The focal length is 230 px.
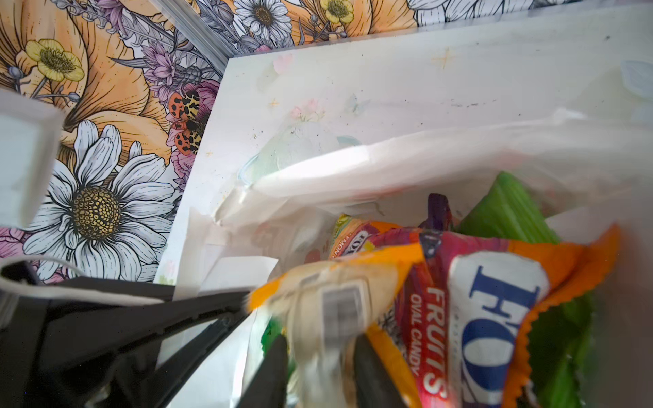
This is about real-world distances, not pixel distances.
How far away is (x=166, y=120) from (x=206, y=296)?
591mm

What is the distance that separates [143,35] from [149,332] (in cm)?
63.3

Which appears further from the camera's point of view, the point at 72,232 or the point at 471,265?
the point at 72,232

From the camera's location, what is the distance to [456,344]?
88 mm

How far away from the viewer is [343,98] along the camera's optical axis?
1.383ft

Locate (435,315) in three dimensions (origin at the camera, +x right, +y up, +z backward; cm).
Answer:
(5.0, -4.0, -9.8)

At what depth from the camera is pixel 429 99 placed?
1.158ft

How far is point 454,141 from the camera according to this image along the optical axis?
0.083 metres

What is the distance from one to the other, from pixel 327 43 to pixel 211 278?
0.527m

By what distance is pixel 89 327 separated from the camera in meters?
0.085

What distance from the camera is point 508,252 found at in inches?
3.65

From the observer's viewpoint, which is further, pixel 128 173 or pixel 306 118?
pixel 128 173

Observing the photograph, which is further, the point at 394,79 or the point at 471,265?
the point at 394,79

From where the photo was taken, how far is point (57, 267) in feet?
1.428

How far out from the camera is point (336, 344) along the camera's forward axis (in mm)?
83

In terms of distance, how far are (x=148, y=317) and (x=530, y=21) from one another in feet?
1.689

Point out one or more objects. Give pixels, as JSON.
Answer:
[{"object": "orange-beige packet", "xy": [328, 300]}]

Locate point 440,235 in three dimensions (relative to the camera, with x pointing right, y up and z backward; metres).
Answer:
(0.058, -0.009, -0.111)
